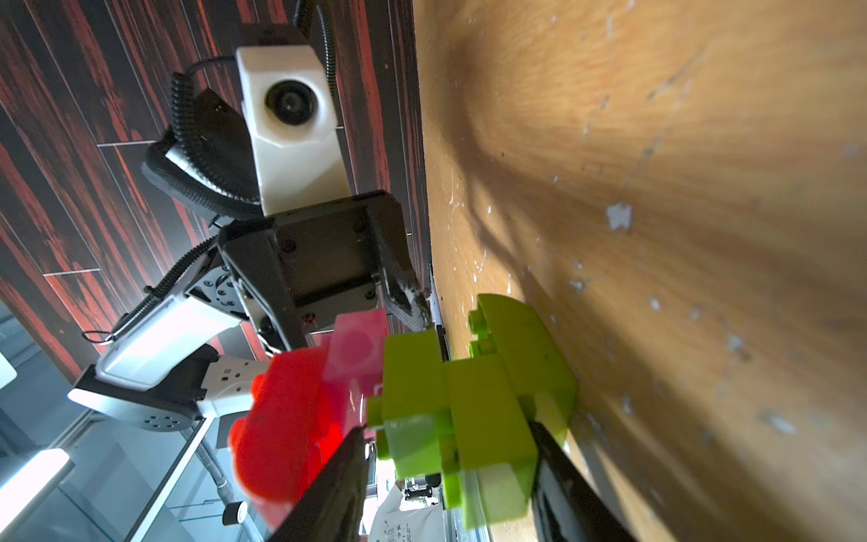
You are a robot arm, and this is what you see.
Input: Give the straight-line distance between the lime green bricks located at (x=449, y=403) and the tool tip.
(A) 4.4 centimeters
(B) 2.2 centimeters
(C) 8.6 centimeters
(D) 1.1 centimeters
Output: (B) 2.2 centimeters
